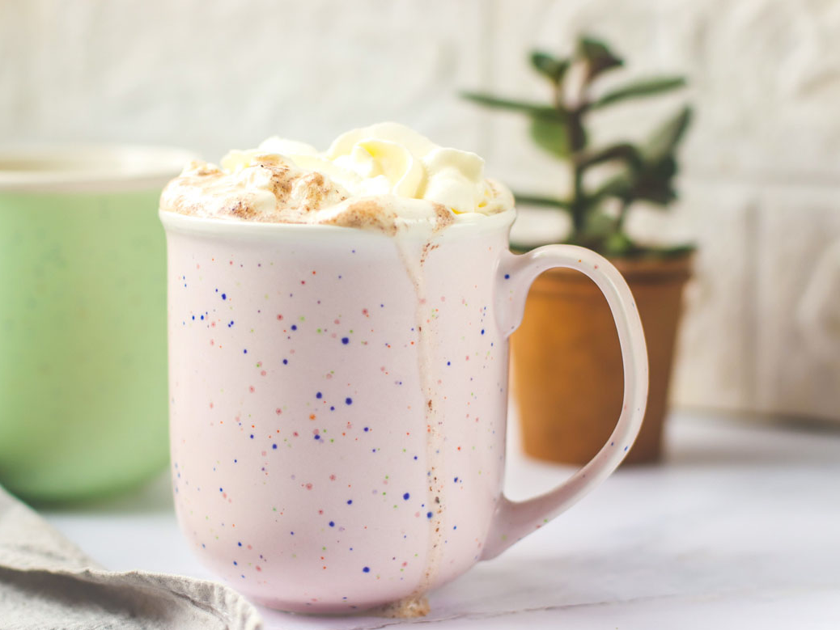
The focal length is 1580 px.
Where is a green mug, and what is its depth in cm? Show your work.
Position in the image: (44, 312)
Opposite edges: (19, 150), (74, 499)
Span in pixels = sqrt((74 - 19)**2 + (499 - 150)**2) = 353 px
Physical span ~ 10.8 cm
Distance from the camera = focal length * physical span / span in pixels = 1580 * 10.8 / 353 = 48.3 cm
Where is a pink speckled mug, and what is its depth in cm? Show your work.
Position in the image: (358, 404)
Opposite edges: (171, 447), (642, 339)
Span in pixels = sqrt((642 - 171)**2 + (447 - 339)**2) = 483 px
Physical span ~ 12.0 cm
Distance from the camera = focal length * physical span / span in pixels = 1580 * 12.0 / 483 = 39.3 cm
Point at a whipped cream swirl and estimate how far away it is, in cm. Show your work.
Position in the image: (341, 181)
Opposite edges: (166, 188), (504, 188)
Span in pixels = 504 - 166 = 338 px
Physical span ~ 8.5 cm
Distance from the camera = focal length * physical span / span in pixels = 1580 * 8.5 / 338 = 39.7 cm
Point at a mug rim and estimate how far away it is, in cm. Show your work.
Position in the image: (316, 230)
Opposite edges: (162, 224), (511, 224)
Span in pixels = 511 - 162 = 349 px
Physical span ~ 8.6 cm
Distance from the camera = focal length * physical span / span in pixels = 1580 * 8.6 / 349 = 38.9 cm
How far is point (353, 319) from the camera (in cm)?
38.3
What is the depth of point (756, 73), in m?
0.557
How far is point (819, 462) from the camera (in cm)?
53.9
